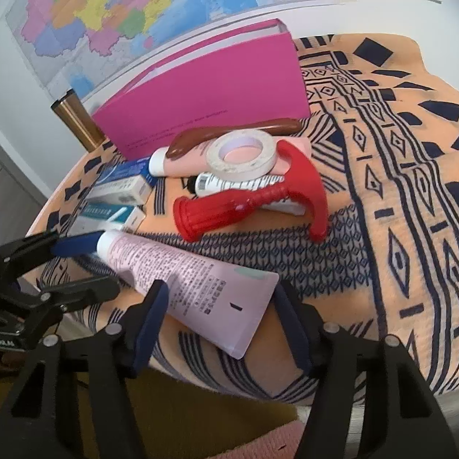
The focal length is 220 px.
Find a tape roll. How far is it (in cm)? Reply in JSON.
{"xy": [256, 168], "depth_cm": 16.0}
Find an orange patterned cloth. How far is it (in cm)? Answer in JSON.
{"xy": [375, 122], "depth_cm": 17.4}
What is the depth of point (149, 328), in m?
0.080
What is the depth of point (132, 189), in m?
0.223
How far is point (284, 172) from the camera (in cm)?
16.4
